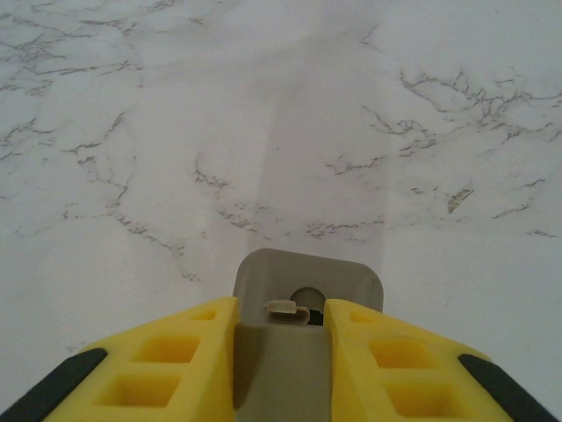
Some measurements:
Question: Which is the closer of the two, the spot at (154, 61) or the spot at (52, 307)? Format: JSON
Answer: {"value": "spot at (52, 307)"}

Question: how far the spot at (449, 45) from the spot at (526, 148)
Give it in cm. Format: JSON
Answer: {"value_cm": 6.0}

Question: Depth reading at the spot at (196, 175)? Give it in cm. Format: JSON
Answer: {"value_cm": 14.3}

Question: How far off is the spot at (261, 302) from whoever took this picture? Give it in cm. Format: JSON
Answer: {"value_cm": 10.4}

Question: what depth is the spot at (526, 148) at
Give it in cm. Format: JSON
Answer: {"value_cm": 14.5}

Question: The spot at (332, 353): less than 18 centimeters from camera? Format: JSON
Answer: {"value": true}

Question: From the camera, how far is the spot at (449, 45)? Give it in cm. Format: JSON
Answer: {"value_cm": 16.3}

